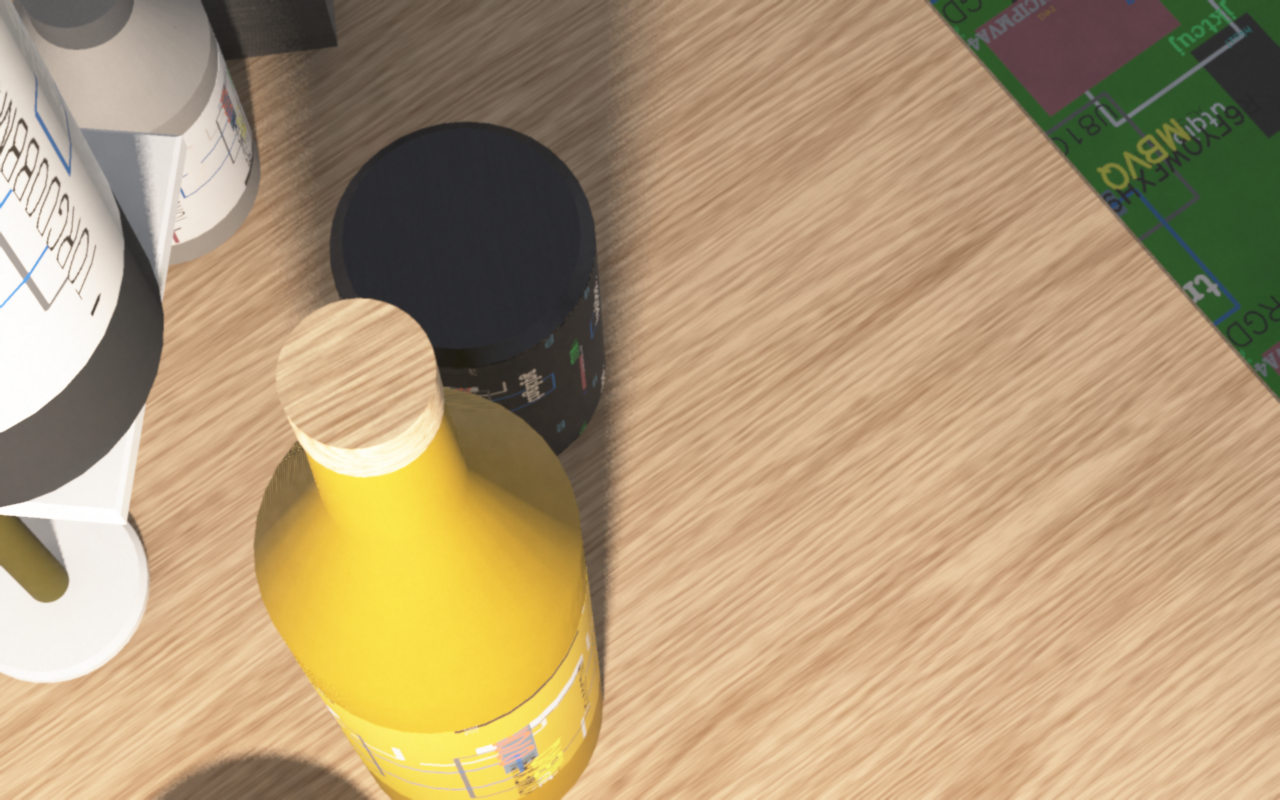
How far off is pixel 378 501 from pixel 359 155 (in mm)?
336

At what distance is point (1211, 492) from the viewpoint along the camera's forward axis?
75.7 centimetres

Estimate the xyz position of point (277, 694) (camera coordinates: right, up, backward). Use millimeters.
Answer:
(-111, -90, -740)

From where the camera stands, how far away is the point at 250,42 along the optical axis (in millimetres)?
800

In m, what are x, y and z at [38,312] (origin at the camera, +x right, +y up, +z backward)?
(-0.108, 0.016, -0.435)

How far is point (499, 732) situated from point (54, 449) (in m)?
0.161

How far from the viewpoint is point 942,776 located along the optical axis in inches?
28.70

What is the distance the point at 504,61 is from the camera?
0.809 metres

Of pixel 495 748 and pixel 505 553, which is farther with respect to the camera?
pixel 495 748

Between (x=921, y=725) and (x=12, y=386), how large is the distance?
364 millimetres

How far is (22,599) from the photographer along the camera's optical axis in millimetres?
742

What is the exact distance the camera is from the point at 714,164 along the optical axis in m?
0.796

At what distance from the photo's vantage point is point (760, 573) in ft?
2.461

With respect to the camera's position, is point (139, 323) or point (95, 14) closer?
point (139, 323)

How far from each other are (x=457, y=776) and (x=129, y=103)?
21.6cm

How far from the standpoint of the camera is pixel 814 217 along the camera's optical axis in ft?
2.589

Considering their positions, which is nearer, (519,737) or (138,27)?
(519,737)

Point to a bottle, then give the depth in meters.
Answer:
(427, 568), 0.515 meters
